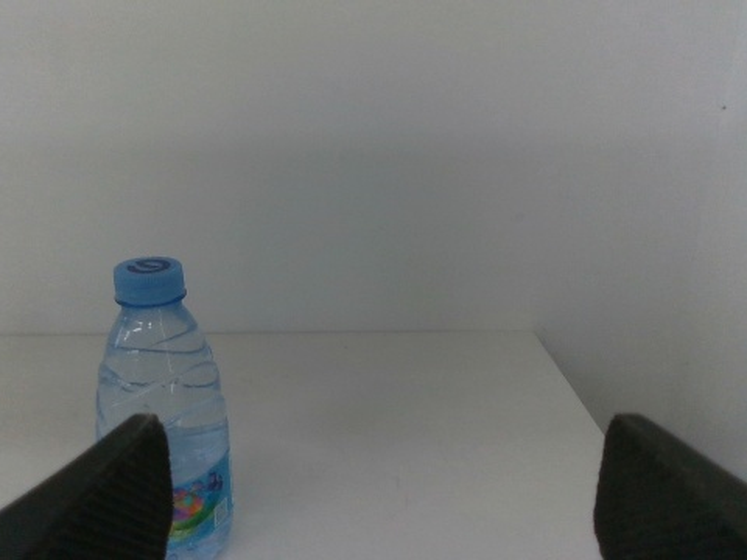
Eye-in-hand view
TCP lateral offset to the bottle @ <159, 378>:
left by 93 millimeters
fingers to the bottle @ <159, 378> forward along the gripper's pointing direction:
187 millimeters
